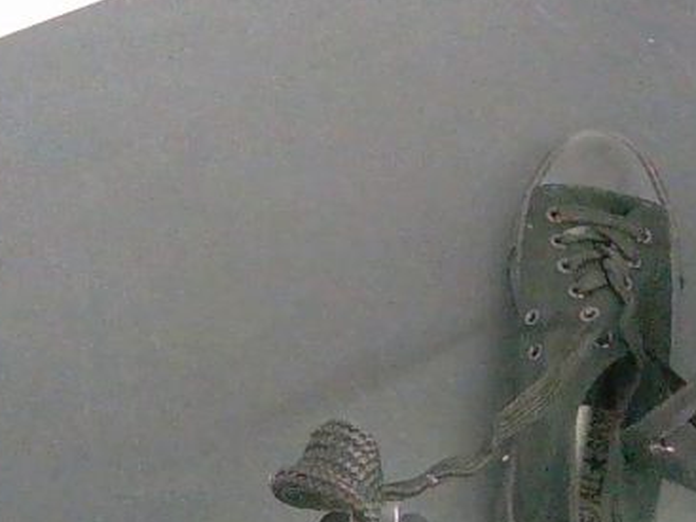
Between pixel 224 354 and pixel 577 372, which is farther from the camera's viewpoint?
pixel 224 354

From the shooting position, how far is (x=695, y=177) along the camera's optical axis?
450 millimetres

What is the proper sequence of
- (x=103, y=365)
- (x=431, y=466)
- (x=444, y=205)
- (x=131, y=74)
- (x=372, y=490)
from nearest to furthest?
(x=372, y=490)
(x=431, y=466)
(x=103, y=365)
(x=444, y=205)
(x=131, y=74)

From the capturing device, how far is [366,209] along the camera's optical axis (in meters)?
0.437

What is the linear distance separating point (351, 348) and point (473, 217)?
4.38 inches

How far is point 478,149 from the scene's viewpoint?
18.30 inches

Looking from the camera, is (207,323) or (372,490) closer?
(372,490)

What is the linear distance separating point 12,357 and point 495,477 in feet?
0.824

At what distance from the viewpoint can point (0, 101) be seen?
49.3 centimetres

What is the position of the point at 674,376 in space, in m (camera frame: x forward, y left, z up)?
(0.325, -0.146, -0.052)

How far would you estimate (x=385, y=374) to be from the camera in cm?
37.6

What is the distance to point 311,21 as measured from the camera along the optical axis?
1.761ft

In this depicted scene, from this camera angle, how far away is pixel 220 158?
0.461m

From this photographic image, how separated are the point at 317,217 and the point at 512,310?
4.86 inches

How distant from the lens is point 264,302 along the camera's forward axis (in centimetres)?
40.2

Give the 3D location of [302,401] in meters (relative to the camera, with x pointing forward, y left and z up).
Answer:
(0.368, 0.022, -0.070)

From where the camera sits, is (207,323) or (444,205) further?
(444,205)

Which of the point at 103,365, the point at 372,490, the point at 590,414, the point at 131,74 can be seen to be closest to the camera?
the point at 372,490

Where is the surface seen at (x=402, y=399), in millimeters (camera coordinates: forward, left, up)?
(368, -27, -69)

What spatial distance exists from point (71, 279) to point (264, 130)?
0.150 meters

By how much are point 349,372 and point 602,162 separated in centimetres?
18.5

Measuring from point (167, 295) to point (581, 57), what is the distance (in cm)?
32.2

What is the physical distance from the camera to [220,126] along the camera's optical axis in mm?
478
